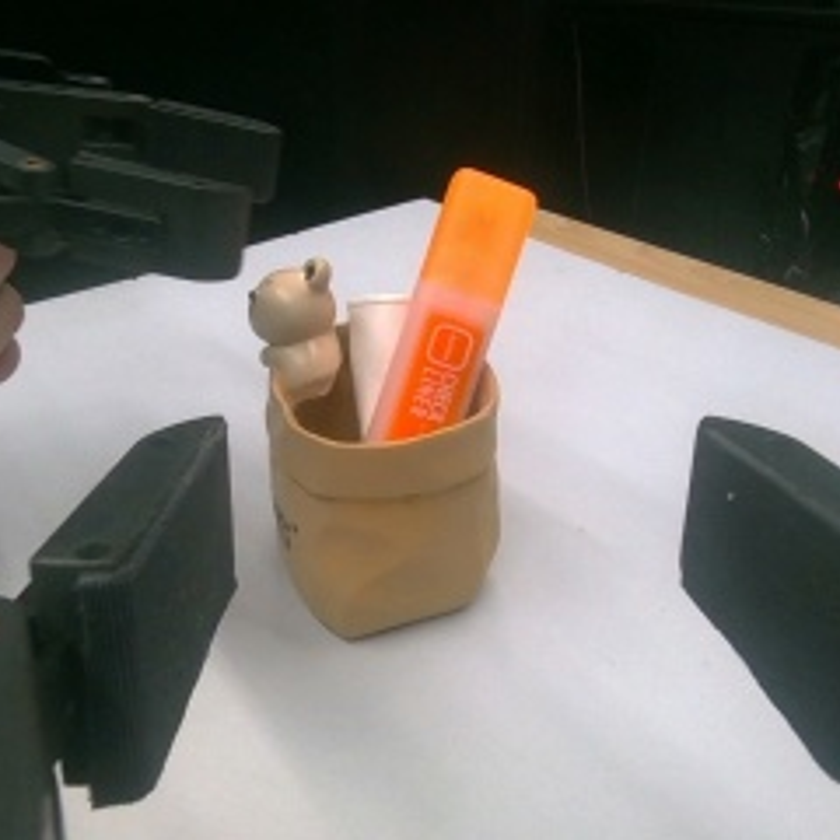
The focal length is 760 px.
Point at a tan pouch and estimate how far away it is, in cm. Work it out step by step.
Position in the image: (386, 505)
Endpoints: (274, 500), (495, 500)
Size in the image = 495 - 274 = 221 px
Actual size ≈ 6.7 cm
Distance = focal length × actual size / size in the image = 760 × 6.7 / 221 = 23.0 cm
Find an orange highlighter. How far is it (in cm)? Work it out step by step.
Position in the image: (488, 208)
Endpoints: (409, 300), (492, 328)
Size in the image = √((492 - 409)² + (328 - 300)²) = 88 px
Actual size ≈ 2.6 cm
Distance = focal length × actual size / size in the image = 760 × 2.6 / 88 = 22.5 cm
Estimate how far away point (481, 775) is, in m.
0.203
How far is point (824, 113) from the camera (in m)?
1.841
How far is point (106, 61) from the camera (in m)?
0.954
